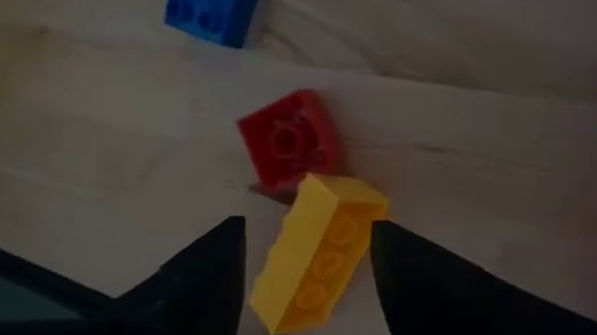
<question>So if I just push forward from here, do I pass within 0.6 inches of the tilted yellow brick at (315,253)?
A. Yes
B. No</question>
<answer>B. No</answer>
<question>Project the fingertip-to-tilted yellow brick at (315,253) vector onto the approach axis: how long is it?
A. 0.9 inches
B. 2.5 inches
C. 1.5 inches
D. 4.2 inches</question>
<answer>C. 1.5 inches</answer>
